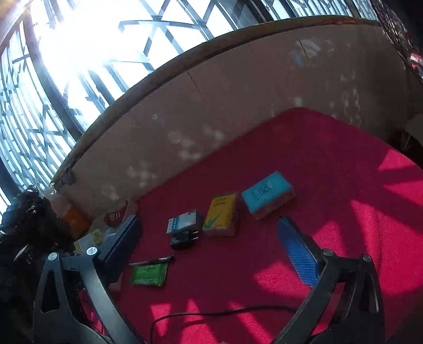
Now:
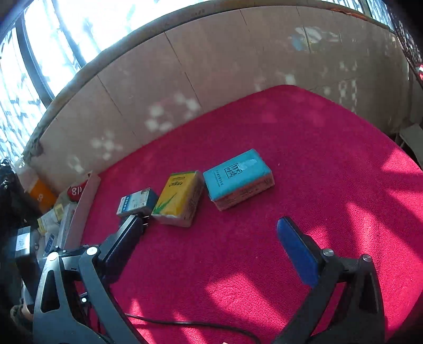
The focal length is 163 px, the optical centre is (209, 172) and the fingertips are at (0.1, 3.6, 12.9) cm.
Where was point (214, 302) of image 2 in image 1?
[260, 287]
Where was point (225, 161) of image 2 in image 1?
[257, 182]
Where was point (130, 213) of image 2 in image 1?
[180, 230]
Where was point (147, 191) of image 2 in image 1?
[194, 212]
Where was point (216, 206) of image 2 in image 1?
[254, 217]
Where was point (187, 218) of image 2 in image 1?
[233, 229]
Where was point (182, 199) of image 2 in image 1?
[227, 215]
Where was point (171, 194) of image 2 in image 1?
[217, 212]
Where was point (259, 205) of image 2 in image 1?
[286, 212]
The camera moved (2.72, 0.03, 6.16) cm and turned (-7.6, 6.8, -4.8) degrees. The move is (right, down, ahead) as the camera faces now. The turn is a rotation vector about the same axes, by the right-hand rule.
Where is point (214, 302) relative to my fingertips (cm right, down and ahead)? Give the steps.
Match in image 1: (260, 287)
Lens distortion: large, but it mostly cancels out here
With the camera's turn undone = (260, 287) rotated by (7.6, -6.8, 4.8) degrees = (228, 258)
Shift in y = 258 − 302 = -44 px
Pixels from centre = 258 − 172 = 86 px
Depth = (focal length × move down − pixels from centre × move ahead) ÷ shift = (163 × 0.03 − 86 × 6.16) ÷ (-44) = (4.89 − 529.76) ÷ (-44) = -524.87 ÷ (-44) = 11.9 cm
Right of the camera ≈ 0.5 cm
Down from the camera ≈ 12.3 cm
Offset = (right, down, depth) − fingertips = (0.5, 12.3, 11.9) − (0.1, 3.6, 12.9) = (0.4, 8.7, -1.0) cm
Would closing now pinch that exact spot? no
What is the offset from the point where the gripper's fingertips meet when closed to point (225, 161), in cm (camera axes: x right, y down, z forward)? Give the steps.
Match in image 1: (257, 182)
Lens distortion: too large to triangulate
Estimated depth ≈ 25.3 cm
Right of the camera = (x − centre x) × depth ÷ focal length = (225 − 209) × 25.3 ÷ 163 = 2.5 cm
Down from the camera = (y − centre y) × depth ÷ focal length = (161 − 172) × 25.3 ÷ 163 = -1.7 cm
Offset = (right, down, depth) − fingertips = (2.5, -1.7, 25.3) − (0.1, 3.6, 12.9) = (2.4, -5.3, 12.4) cm
Would closing now pinch that exact spot? no
